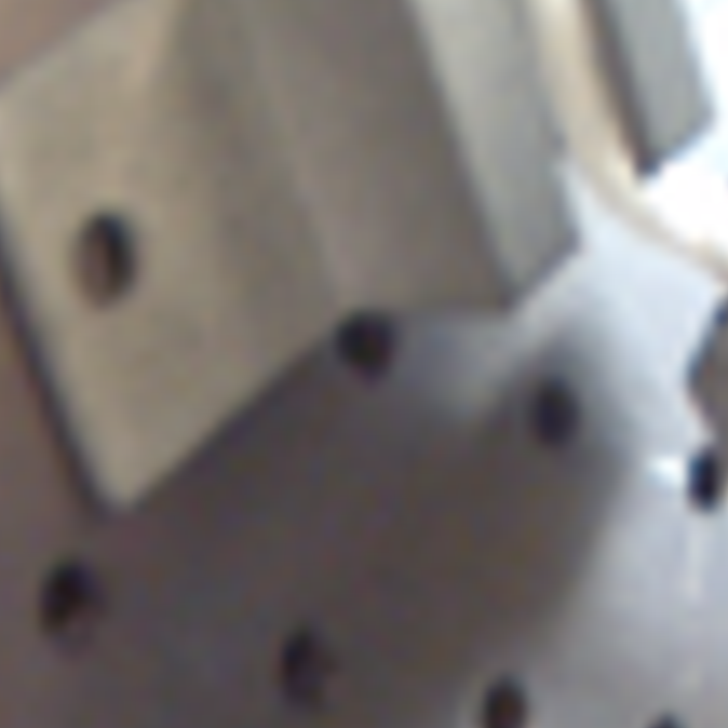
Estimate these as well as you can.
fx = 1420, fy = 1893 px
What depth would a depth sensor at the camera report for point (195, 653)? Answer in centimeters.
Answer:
approximately 12.9 cm
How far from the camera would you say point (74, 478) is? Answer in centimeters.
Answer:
approximately 12.2 cm
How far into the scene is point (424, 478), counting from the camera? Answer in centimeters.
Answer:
approximately 14.2 cm
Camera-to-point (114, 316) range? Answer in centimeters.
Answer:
approximately 12.0 cm
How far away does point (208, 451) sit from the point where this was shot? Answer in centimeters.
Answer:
approximately 12.9 cm
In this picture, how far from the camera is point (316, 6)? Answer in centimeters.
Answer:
approximately 11.6 cm
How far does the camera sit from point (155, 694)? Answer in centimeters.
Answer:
approximately 12.7 cm
